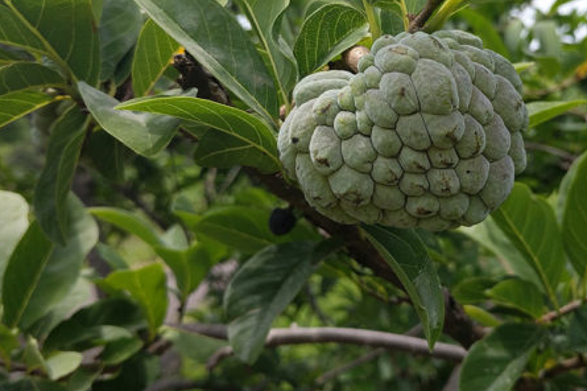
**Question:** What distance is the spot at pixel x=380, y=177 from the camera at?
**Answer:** 32.3 cm.

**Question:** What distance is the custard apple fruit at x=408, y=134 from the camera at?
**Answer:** 32.3 cm.

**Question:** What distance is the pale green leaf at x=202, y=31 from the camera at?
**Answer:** 37.1 cm.

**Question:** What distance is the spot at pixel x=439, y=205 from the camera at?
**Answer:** 32.8 cm.

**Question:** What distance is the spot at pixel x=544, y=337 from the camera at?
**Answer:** 49.2 cm.

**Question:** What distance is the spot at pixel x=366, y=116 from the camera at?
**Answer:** 32.4 cm.

